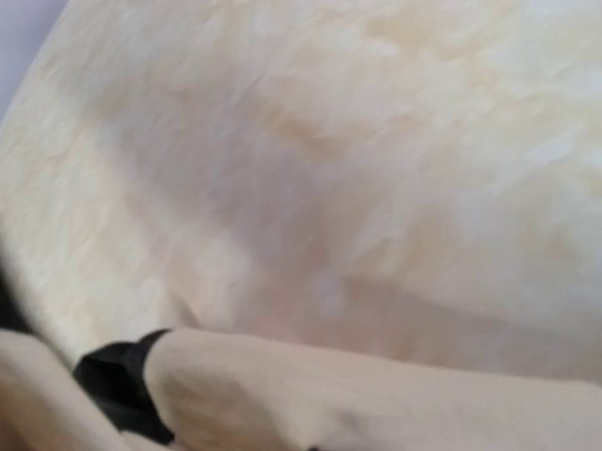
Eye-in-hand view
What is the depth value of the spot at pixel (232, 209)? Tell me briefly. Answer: The spot at pixel (232, 209) is at a depth of 199 mm.
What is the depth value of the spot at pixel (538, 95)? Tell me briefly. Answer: The spot at pixel (538, 95) is at a depth of 129 mm.
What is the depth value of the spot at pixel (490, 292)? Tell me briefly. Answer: The spot at pixel (490, 292) is at a depth of 123 mm.
